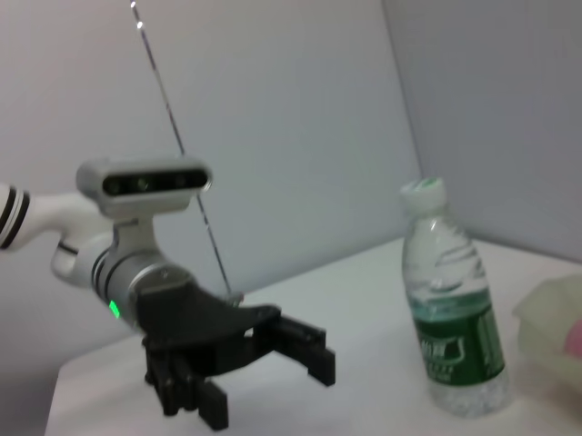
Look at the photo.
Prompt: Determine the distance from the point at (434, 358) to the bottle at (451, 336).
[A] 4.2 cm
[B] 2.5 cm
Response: B

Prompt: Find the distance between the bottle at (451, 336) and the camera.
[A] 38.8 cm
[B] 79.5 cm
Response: A

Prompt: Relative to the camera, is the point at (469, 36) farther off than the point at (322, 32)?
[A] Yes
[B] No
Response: B

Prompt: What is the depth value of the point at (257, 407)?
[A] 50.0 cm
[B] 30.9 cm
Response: A

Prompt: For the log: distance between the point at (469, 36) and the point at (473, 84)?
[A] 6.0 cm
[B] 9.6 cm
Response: A

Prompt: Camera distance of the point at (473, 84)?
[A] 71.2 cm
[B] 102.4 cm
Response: A

